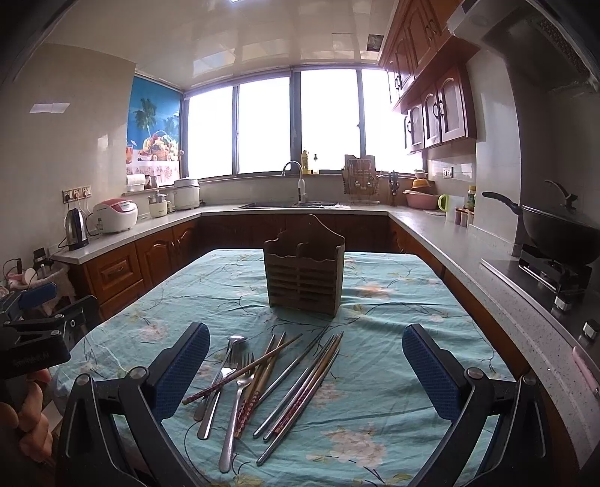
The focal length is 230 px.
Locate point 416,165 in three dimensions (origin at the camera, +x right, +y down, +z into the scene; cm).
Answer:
(110.8, -91.3, 199.0)

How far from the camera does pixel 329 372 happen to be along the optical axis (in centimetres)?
29.4

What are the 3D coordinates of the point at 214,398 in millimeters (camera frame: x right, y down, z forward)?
(-119, 185, 245)

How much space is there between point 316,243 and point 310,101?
2.13m

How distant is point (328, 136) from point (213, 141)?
124.7 cm

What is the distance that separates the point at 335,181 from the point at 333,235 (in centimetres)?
169.9

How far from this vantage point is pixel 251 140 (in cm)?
214.7

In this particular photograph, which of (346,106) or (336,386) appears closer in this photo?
(336,386)

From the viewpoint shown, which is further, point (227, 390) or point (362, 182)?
point (362, 182)

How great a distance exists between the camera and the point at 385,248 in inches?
60.17

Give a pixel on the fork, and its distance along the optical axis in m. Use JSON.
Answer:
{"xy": [238, 400], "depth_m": 0.240}

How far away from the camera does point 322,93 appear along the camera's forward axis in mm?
1893

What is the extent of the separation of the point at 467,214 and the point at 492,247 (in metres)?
0.39

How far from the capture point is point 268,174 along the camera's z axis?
2.17 metres

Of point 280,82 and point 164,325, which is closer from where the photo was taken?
point 164,325

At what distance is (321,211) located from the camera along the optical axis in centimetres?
154.0

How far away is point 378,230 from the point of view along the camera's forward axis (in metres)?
1.52

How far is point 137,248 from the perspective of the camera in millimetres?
1069
